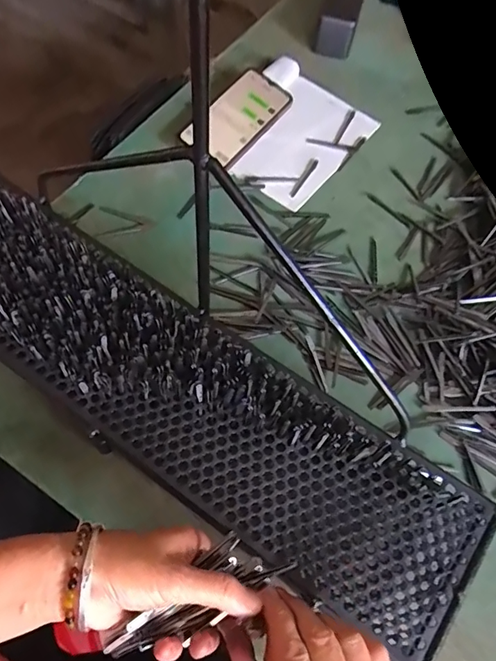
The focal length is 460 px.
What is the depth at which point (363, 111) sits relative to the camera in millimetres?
691

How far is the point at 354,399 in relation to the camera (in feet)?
1.538

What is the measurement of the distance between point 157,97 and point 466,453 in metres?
0.568

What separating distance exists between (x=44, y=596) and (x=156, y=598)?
2.57 inches

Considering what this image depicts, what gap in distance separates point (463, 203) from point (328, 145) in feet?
0.611

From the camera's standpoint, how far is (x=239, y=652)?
10.35 inches

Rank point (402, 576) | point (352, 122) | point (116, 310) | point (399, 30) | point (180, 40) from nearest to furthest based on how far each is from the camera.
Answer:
point (402, 576) < point (116, 310) < point (352, 122) < point (399, 30) < point (180, 40)

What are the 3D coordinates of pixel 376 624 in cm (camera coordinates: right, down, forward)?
(9.0, 20.8, 30.2)

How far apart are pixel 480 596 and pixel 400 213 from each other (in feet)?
1.417

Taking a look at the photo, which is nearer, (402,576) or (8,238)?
(402,576)

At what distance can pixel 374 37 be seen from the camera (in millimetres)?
768

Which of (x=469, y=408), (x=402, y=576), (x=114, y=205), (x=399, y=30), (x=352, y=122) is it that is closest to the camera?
(x=402, y=576)

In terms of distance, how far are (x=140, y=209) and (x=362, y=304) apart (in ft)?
0.928

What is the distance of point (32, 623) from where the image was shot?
251mm

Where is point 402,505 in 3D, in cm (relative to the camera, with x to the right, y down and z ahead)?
(12.1, 13.9, 35.2)

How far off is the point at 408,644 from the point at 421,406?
230 millimetres

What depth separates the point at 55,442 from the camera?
41.2 cm

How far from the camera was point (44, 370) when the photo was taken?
0.383m

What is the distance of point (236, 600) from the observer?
0.841 ft

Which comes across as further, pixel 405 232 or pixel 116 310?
pixel 405 232

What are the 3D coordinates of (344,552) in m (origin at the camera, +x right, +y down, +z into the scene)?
(0.072, 0.168, 0.329)

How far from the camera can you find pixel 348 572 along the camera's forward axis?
1.055 feet
